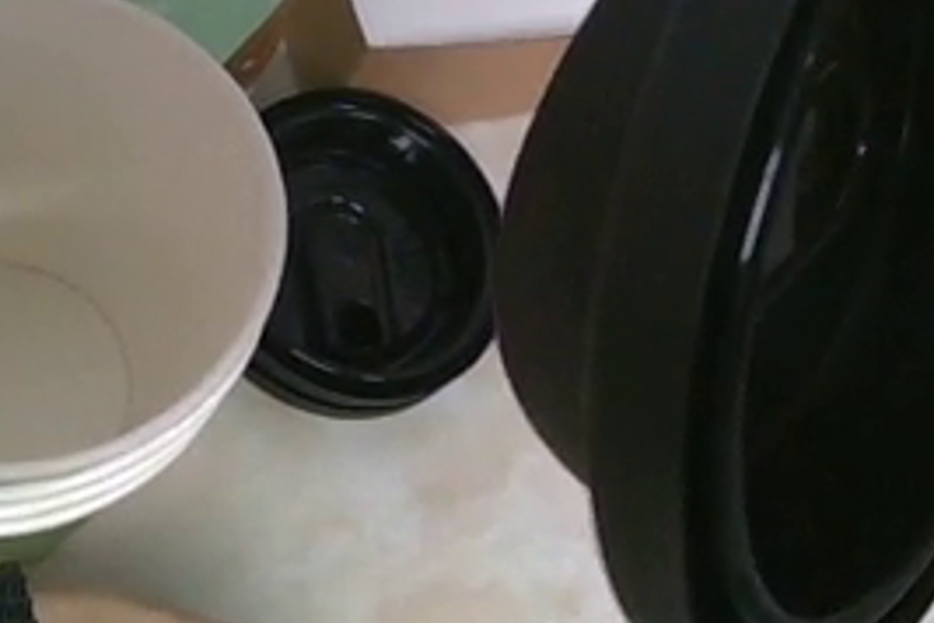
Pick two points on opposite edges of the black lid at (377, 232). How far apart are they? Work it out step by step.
Actual size ≈ 9.0 cm
Edge pixels: (367, 413), (385, 98)
Apparent size = √((385 − 367)² + (413 − 98)²) = 316 px
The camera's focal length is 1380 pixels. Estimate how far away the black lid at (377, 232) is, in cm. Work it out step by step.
Depth = focal length × actual size ÷ apparent size = 1380 × 9.0 ÷ 316 = 39.3 cm
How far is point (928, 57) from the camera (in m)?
0.152
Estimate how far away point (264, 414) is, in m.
0.380
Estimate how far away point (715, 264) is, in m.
0.088
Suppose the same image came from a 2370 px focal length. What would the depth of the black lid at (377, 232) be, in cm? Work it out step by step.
Depth = focal length × actual size ÷ apparent size = 2370 × 9.0 ÷ 316 = 67.5 cm
